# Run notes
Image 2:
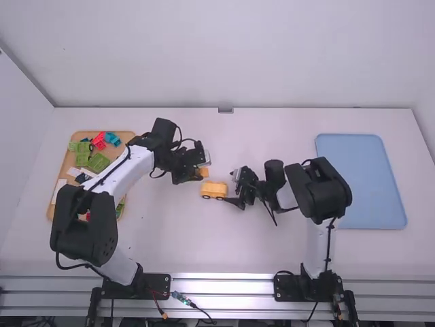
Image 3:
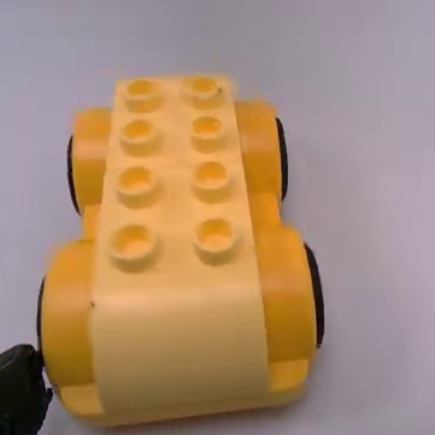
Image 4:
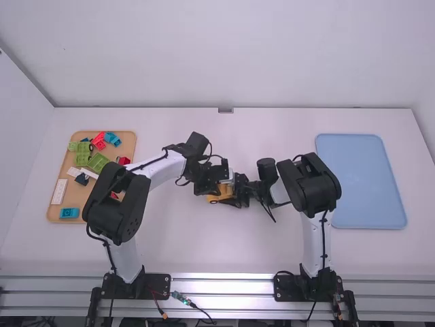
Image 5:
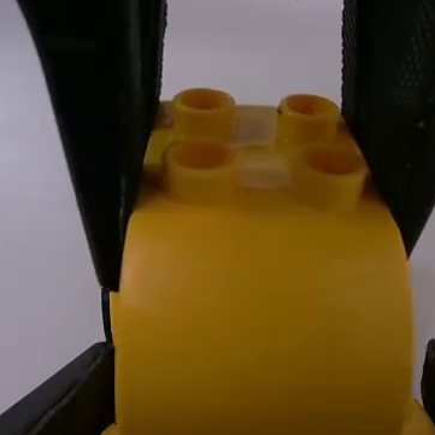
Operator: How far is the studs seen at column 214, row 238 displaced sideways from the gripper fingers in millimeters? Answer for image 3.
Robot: left: 12 millimeters
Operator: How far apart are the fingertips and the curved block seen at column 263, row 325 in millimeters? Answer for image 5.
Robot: 47 millimeters
